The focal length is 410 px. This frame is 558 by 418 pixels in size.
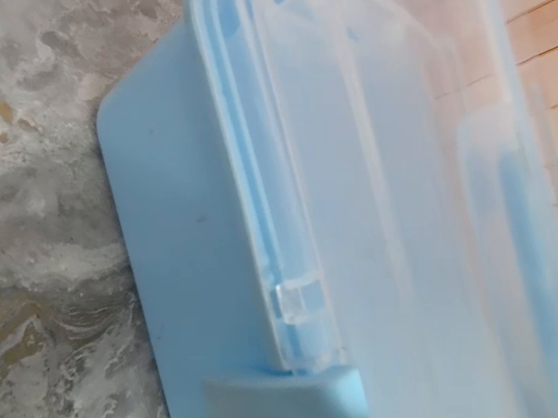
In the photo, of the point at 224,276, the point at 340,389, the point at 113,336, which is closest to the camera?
the point at 340,389

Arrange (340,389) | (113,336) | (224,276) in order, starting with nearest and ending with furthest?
(340,389), (224,276), (113,336)

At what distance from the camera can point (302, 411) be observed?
0.317 feet

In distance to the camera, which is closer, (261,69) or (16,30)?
(261,69)

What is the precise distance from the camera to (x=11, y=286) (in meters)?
0.117

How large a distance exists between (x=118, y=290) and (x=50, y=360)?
0.033m

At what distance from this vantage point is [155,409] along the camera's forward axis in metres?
0.146

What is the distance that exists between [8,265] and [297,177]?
9.3 centimetres

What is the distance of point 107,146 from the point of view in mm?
150

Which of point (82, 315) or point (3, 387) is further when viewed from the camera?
point (82, 315)

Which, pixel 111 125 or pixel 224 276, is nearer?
pixel 224 276

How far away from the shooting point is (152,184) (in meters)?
0.137

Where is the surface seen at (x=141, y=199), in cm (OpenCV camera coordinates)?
(-5.0, -0.3, 14.1)

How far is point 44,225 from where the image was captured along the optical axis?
0.130m

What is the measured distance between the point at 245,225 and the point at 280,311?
0.87 inches

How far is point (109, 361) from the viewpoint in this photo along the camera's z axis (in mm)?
136

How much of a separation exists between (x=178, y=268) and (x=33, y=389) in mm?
57

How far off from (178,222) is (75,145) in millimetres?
54

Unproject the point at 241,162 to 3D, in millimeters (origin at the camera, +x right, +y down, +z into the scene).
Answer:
(-10, -11, 105)

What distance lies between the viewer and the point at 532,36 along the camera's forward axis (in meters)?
0.616

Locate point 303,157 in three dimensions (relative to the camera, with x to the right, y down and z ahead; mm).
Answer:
(5, -12, 106)

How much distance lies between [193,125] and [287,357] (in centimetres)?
6.6

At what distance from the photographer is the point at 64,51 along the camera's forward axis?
0.505 feet
